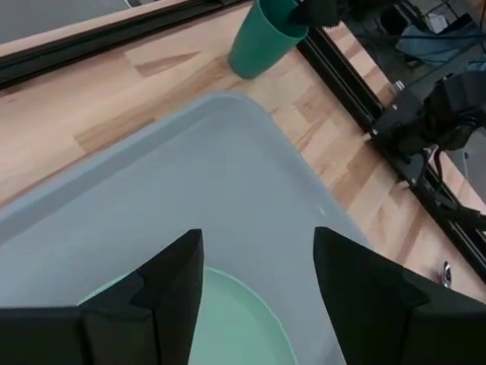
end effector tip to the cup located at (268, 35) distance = 37 centimeters
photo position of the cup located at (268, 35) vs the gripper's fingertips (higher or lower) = higher
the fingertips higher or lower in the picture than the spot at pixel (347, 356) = higher
